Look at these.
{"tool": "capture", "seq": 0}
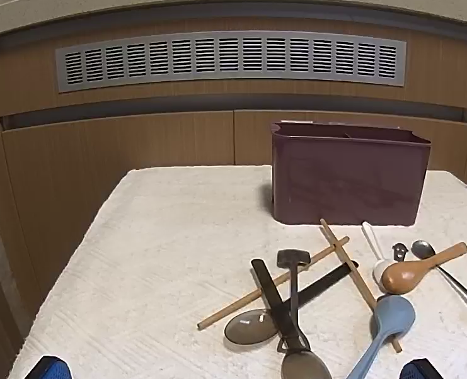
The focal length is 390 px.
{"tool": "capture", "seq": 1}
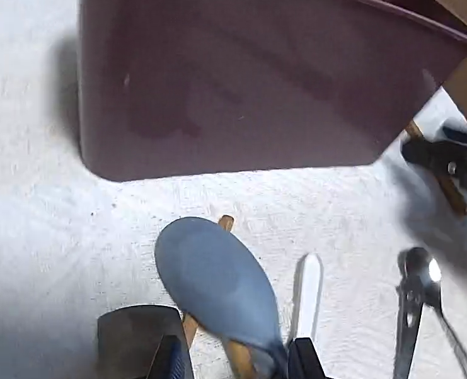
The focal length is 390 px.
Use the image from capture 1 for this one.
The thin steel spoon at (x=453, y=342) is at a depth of seventeen centimetres.
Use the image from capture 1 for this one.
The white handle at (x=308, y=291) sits seventeen centimetres from the camera.
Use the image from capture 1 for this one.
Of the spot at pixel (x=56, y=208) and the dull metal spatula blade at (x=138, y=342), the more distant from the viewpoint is the spot at pixel (x=56, y=208).
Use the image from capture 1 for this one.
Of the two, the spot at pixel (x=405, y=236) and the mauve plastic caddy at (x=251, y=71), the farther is the spot at pixel (x=405, y=236).
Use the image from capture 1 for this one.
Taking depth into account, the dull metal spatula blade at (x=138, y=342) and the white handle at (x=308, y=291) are eight centimetres apart.
